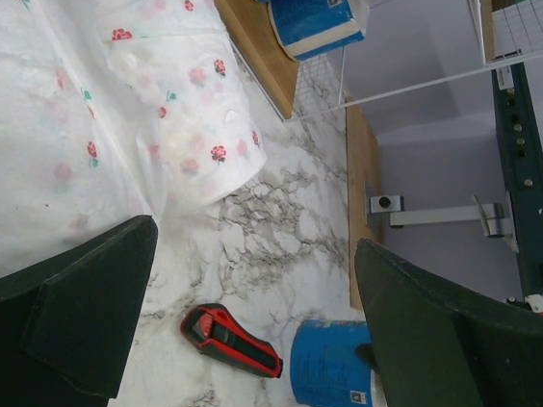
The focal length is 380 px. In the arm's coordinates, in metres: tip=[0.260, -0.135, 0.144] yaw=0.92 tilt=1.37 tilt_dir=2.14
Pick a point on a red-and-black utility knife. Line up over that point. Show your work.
Red-and-black utility knife: at (210, 326)
Going straight down, the gripper lands at: (46, 268)
Error right in the image ≈ 0.134 m
Error up in the image ≈ -0.035 m
Image right, in the arm's axes = (cos(yaw), sin(yaw)) = (cos(0.92), sin(0.92)) = (0.606, 0.796)
Image up, in the arm's axes = (-sin(yaw), cos(yaw)) = (-0.796, 0.606)
Move = error right × image right + error up × image up = 0.134 × (0.606, 0.796) + (-0.035) × (-0.796, 0.606) = (0.109, 0.085) m
Target = tip + move = (0.260, -0.135) + (0.109, 0.085) = (0.369, -0.050) m
Length of the move = √(0.109² + 0.085²) = 0.138 m
Lined up before the move (within 0.02 m)? 0.138 ≥ 0.02, so no
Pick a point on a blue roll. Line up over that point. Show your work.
Blue roll: at (319, 17)
Going straight down, the gripper lands at: (46, 268)
Error right in the image ≈ 0.243 m
Error up in the image ≈ 0.328 m
Image right, in the arm's axes = (cos(yaw), sin(yaw)) = (cos(0.92), sin(0.92)) = (0.606, 0.796)
Image up, in the arm's axes = (-sin(yaw), cos(yaw)) = (-0.796, 0.606)
Move = error right × image right + error up × image up = 0.243 × (0.606, 0.796) + 0.328 × (-0.796, 0.606) = (-0.114, 0.392) m
Target = tip + move = (0.260, -0.135) + (-0.114, 0.392) = (0.146, 0.257) m
Length of the move = √((-0.114)² + 0.392²) = 0.408 m
Lined up before the move (within 0.02 m)? 0.408 ≥ 0.02, so no
